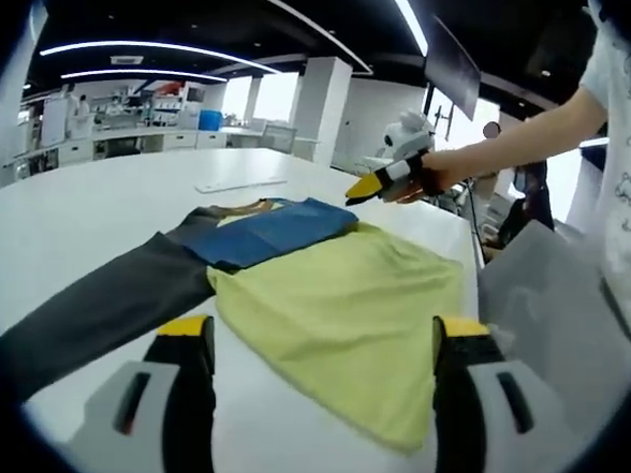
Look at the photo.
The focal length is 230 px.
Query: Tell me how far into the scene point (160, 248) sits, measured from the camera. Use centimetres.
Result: 25.3
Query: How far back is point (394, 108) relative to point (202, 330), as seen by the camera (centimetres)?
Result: 429.3
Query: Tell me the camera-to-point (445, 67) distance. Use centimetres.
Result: 69.0
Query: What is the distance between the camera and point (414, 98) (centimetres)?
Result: 407.8
